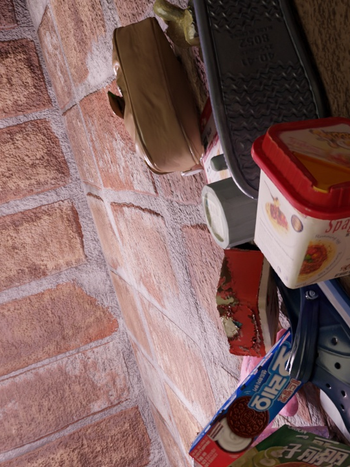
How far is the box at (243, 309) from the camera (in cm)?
80.0
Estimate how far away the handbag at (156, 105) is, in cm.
80.1
